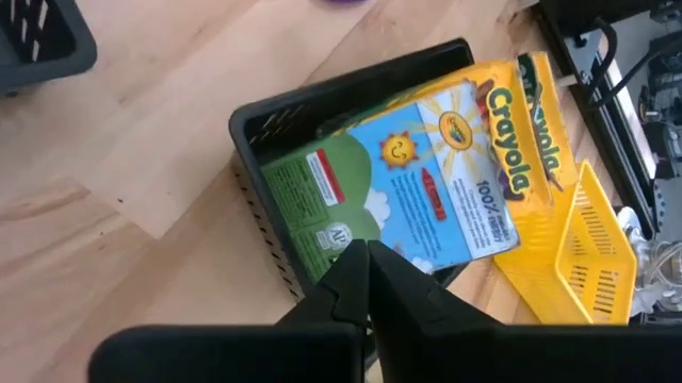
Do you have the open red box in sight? No
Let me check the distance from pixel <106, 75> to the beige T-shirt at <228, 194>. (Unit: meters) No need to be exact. There isn't a beige T-shirt in this view.
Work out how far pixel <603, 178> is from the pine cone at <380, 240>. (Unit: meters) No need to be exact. This image doesn't seem to have a pine cone in it.
Find the distance between pixel <224, 233> and the crayon box at <352, 229>. (Unit: meters) No need to be exact. 0.06 meters
